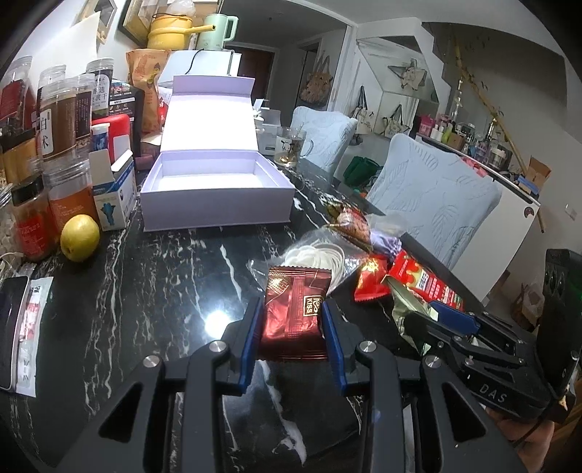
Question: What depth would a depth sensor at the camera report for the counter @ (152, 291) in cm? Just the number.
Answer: 18.9

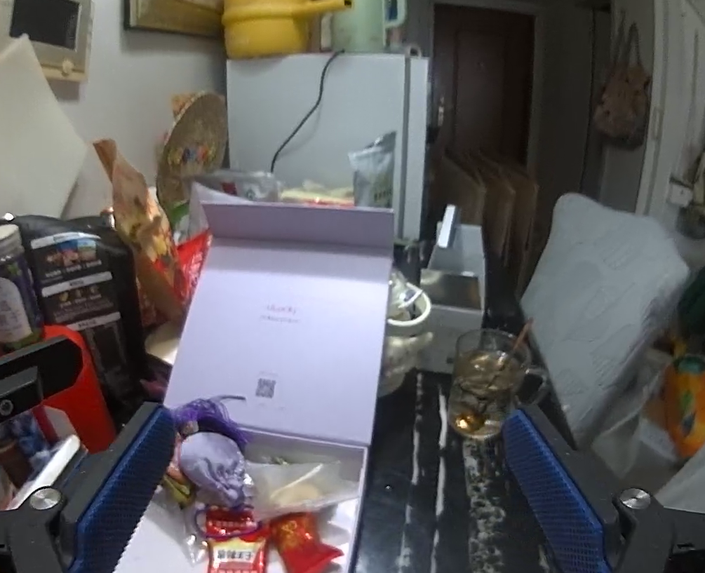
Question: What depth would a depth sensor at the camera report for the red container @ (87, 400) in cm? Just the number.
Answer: 36.6

